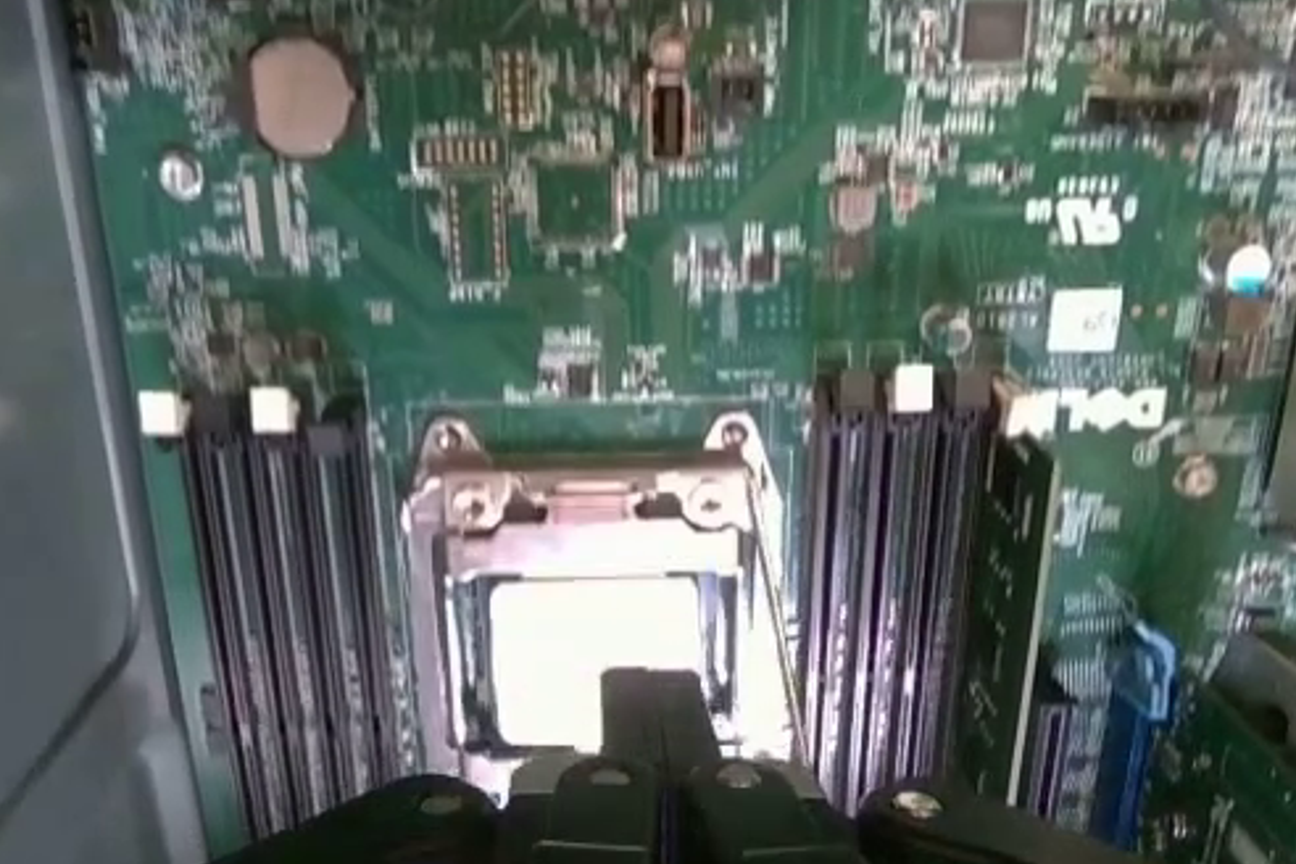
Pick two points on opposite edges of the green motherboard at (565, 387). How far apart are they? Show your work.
Actual size ≈ 21.8 cm
Edges: (140, 398), (1291, 370)
Apparent size = sqrt((1291 - 140)^2 + (398 - 370)^2) = 1151 px
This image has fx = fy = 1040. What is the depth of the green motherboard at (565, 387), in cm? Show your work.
Distance = focal length * actual size / apparent size = 1040 * 21.8 / 1151 = 19.7 cm
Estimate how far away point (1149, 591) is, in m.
0.215
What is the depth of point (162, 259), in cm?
19.6
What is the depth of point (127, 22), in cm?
18.3
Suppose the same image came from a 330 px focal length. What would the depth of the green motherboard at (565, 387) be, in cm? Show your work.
Distance = focal length * actual size / apparent size = 330 * 21.8 / 1151 = 6.3 cm
